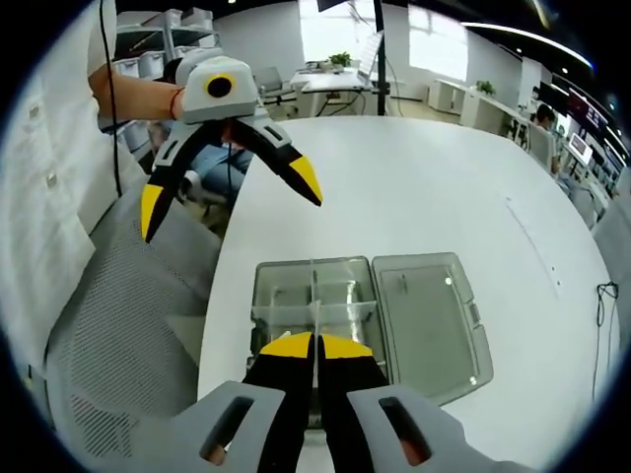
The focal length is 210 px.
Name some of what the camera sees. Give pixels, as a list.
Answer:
- clear divider (309, 319)

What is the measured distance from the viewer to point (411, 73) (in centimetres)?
305.3

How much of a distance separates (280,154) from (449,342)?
0.249 m

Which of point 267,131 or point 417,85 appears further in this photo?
point 417,85

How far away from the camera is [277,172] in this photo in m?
0.197

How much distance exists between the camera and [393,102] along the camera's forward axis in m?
3.242

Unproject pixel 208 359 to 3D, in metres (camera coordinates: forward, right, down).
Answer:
(0.185, -0.121, 0.132)

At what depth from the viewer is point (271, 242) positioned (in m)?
0.288

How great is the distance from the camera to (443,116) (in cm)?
292.6

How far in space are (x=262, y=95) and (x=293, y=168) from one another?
353.4 cm

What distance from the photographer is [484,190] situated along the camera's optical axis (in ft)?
1.112

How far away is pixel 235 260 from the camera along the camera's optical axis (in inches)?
10.72

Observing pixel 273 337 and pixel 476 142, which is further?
pixel 476 142

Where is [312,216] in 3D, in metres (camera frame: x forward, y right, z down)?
(0.315, -0.006, -0.038)

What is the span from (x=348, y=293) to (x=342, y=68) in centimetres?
311.4

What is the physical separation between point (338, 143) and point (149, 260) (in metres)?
0.470

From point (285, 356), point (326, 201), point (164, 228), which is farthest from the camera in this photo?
point (326, 201)

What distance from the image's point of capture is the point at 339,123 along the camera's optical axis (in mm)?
581
